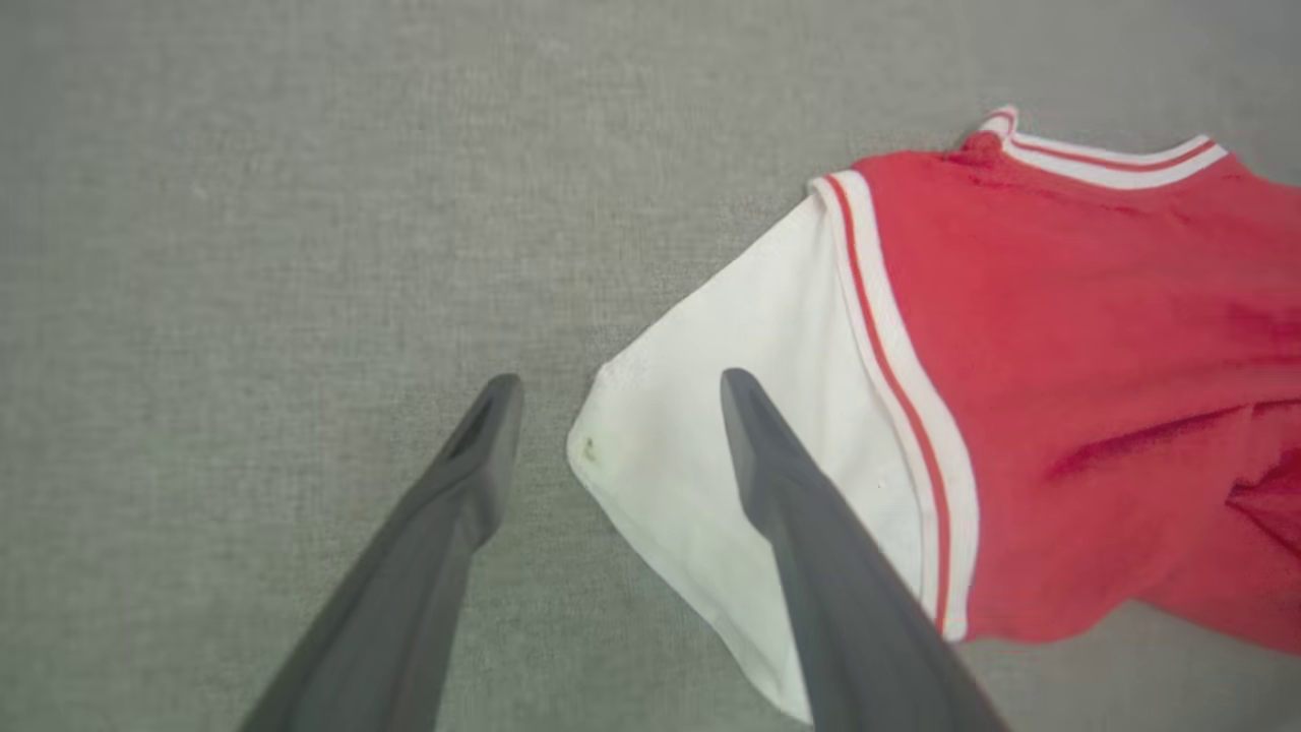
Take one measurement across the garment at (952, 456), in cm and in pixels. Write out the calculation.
True span ≈ 16.7 cm
Opposite edges: (912, 153), (977, 636)
Span in the image = √((977 - 912)² + (636 - 153)²) = 487 px
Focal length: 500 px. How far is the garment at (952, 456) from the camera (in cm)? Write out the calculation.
Depth = focal length × true span / span in the image = 500 × 16.7 / 487 = 17.1 cm
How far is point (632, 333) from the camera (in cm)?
16.2
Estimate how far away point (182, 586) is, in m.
0.127
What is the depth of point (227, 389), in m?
0.138
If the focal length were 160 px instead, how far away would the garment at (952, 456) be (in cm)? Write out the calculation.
Depth = focal length × true span / span in the image = 160 × 16.7 / 487 = 5.5 cm
